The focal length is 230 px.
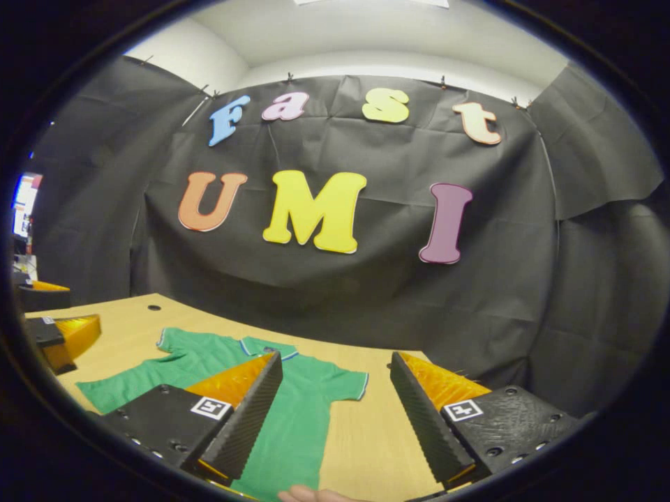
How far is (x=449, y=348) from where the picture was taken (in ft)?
2.155

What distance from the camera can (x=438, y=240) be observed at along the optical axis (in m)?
0.691

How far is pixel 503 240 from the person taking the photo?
637mm

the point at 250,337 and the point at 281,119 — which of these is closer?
the point at 250,337

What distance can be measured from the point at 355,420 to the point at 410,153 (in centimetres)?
95.2

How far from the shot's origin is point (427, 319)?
70.9 centimetres

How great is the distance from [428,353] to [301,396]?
1.760 feet

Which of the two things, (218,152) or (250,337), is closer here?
(250,337)

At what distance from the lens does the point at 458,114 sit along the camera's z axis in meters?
0.749

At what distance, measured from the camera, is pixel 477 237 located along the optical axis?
662 mm

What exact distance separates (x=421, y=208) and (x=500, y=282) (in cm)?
41.9

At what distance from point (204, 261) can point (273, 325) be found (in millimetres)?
409

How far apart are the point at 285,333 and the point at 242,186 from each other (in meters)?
0.688

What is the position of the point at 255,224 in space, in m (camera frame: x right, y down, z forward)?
(-0.301, -0.117, 0.805)

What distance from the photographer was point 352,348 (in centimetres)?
70.4

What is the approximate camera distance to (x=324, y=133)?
2.651 ft

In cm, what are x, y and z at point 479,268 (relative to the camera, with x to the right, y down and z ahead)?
(50.1, 6.4, 65.5)

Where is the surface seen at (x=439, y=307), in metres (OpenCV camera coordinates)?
(0.364, 0.221, 0.697)

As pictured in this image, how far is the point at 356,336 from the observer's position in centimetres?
75.1

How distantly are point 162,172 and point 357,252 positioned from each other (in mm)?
1091
